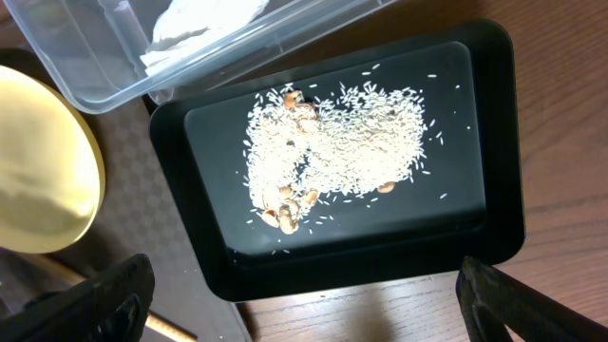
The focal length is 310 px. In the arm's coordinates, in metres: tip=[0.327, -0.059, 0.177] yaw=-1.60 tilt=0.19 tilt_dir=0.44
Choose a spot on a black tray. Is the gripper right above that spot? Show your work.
Black tray: pixel (408, 237)
Where the gripper would land: (320, 156)
Offset right in the picture ≈ 0.084 m
Offset up in the picture ≈ -0.078 m
Picture right, in the arm's axes = (cos(yaw), sin(yaw)) = (cos(-1.60), sin(-1.60)) = (-0.029, -1.000)
Picture up, in the arm's axes = (-sin(yaw), cos(yaw)) = (1.000, -0.029)
Move = offset right · picture right + offset up · picture up = 0.084 · (-0.029, -1.000) + (-0.078) · (1.000, -0.029) = (-0.080, -0.082) m
New position = tip + move = (0.327, -0.059) + (-0.080, -0.082) = (0.247, -0.141) m
Distance to move = √((-0.080)² + (-0.082)²) = 0.115 m
Lined up (within 0.02 m)? 0.115 ≥ 0.02, so no
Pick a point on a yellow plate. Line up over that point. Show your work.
Yellow plate: pixel (51, 162)
Where the gripper would land: (320, 156)
Offset right in the picture ≈ -0.269 m
Offset up in the picture ≈ -0.015 m
Picture right, in the arm's axes = (cos(yaw), sin(yaw)) = (cos(-1.60), sin(-1.60)) = (-0.029, -1.000)
Picture up, in the arm's axes = (-sin(yaw), cos(yaw)) = (1.000, -0.029)
Move = offset right · picture right + offset up · picture up = -0.269 · (-0.029, -1.000) + (-0.015) · (1.000, -0.029) = (-0.007, 0.269) m
New position = tip + move = (0.327, -0.059) + (-0.007, 0.269) = (0.320, 0.210) m
Distance to move = √((-0.007)² + 0.269²) = 0.269 m
Already lined up (within 0.02 m)? 0.269 ≥ 0.02, so no
